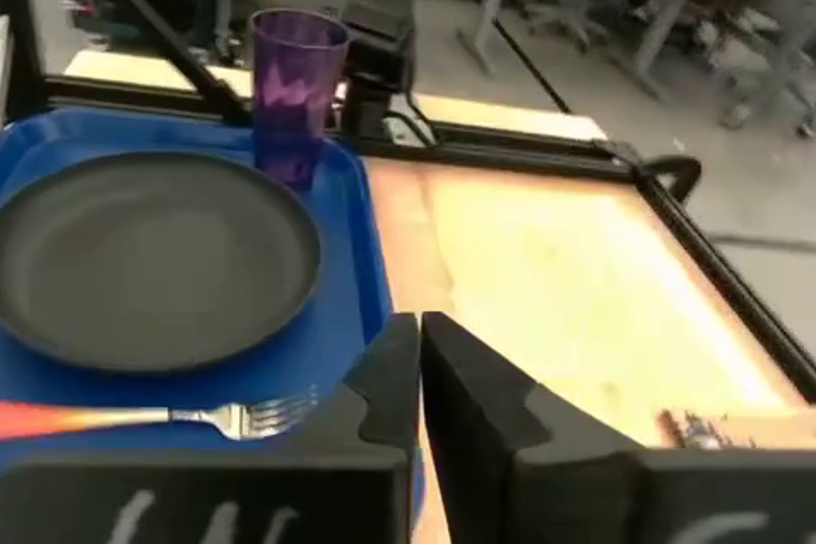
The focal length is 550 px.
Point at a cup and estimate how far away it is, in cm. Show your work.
Location: (295, 72)
Edge pixels: (252, 100), (332, 100)
Apparent size = 332 - 252 = 80 px
Physical size: about 7.2 cm
Distance from the camera = focal length * physical size / apparent size = 550 * 7.2 / 80 = 49.5 cm
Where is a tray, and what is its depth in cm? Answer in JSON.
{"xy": [372, 255], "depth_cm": 47.1}
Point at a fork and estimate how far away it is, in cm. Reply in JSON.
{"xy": [146, 421], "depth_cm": 33.7}
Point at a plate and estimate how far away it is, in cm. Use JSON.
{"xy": [147, 257], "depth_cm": 43.7}
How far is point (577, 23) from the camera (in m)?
3.593
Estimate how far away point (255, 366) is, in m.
0.385
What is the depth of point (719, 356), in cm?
48.7
